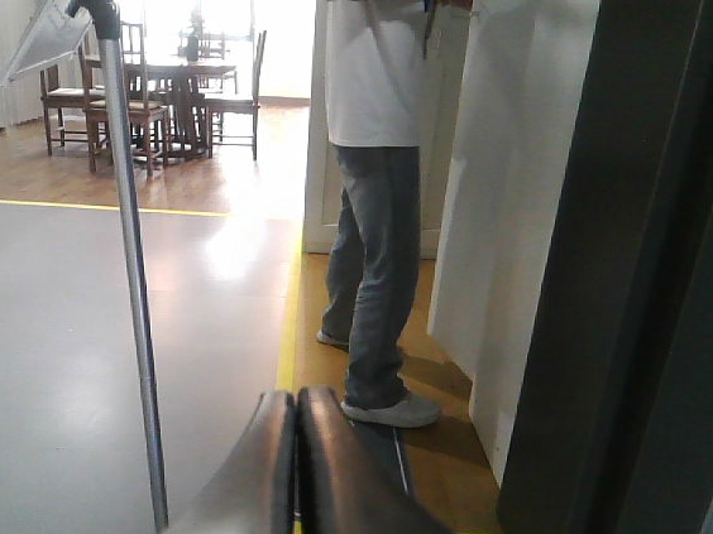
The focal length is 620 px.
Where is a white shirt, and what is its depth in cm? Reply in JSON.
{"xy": [374, 49], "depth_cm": 139.4}
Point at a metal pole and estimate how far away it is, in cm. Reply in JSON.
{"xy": [115, 107], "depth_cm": 77.8}
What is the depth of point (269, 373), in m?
1.985
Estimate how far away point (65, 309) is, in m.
2.370
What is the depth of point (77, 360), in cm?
202.4
